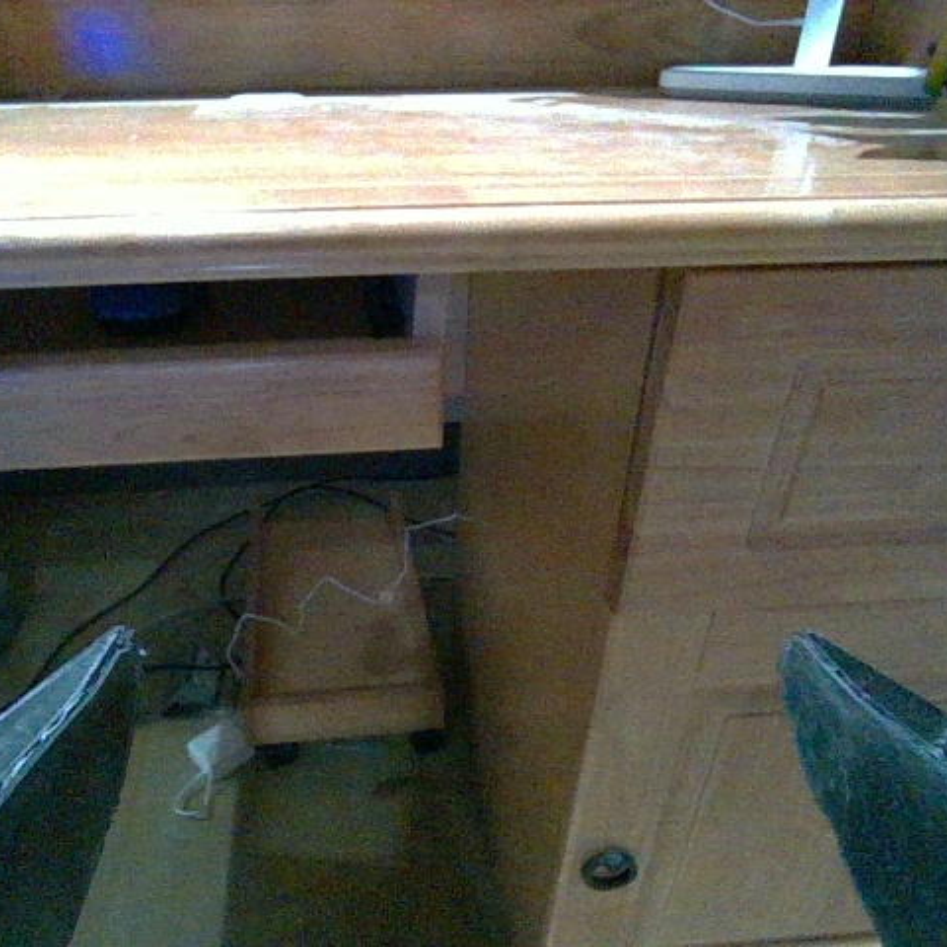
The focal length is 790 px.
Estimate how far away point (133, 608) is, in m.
1.29
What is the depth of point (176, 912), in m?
0.84
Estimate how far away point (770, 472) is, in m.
0.38
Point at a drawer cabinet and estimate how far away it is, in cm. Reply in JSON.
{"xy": [803, 592], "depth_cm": 42.5}
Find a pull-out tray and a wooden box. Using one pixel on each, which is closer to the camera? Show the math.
Pull-out tray: at (93, 407), depth ~ 33.5 cm
Wooden box: at (340, 620), depth ~ 110.1 cm
Comparison: 33.5 < 110.1
Closer: pull-out tray
